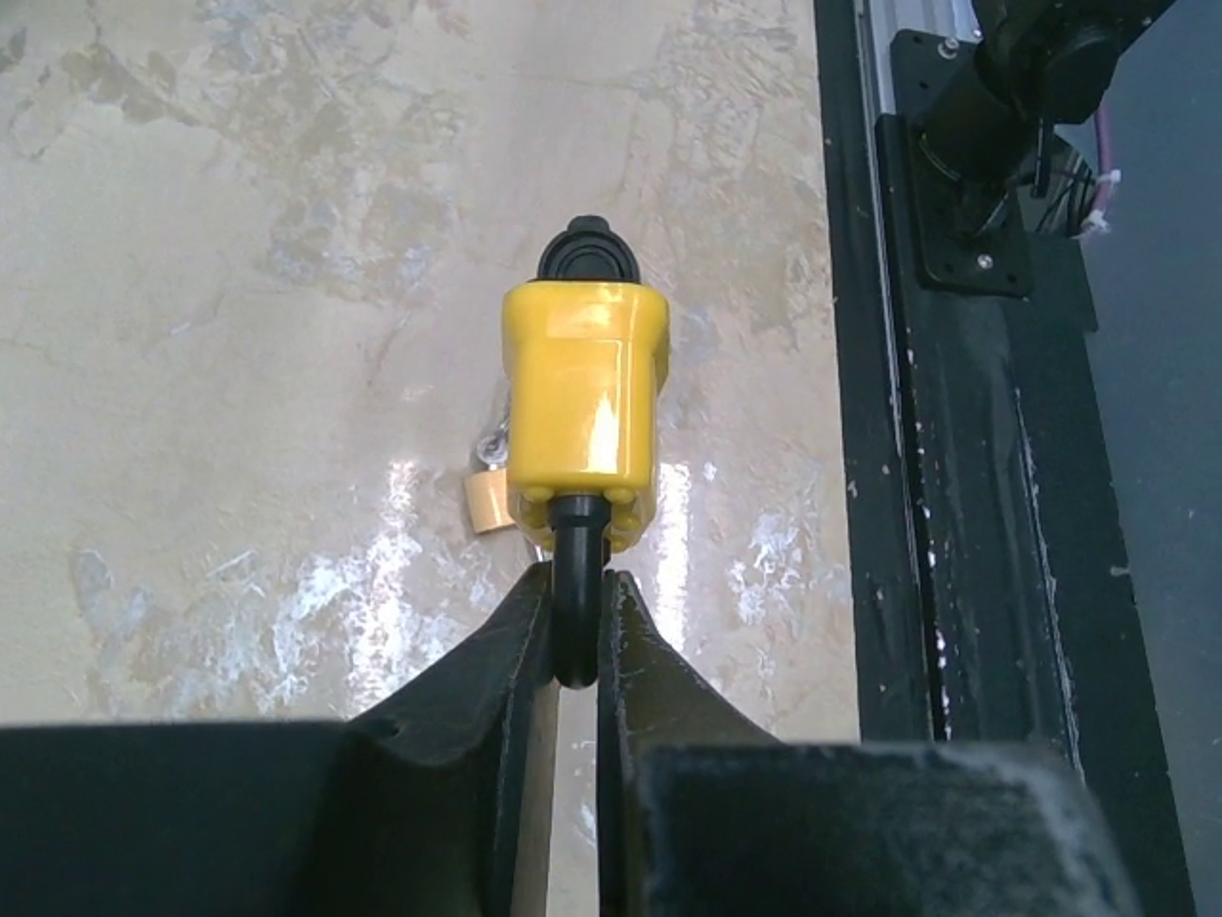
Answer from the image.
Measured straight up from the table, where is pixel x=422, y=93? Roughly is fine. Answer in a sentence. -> It's 0mm up.
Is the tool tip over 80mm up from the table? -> yes
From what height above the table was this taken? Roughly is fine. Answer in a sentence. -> The camera is at 324mm.
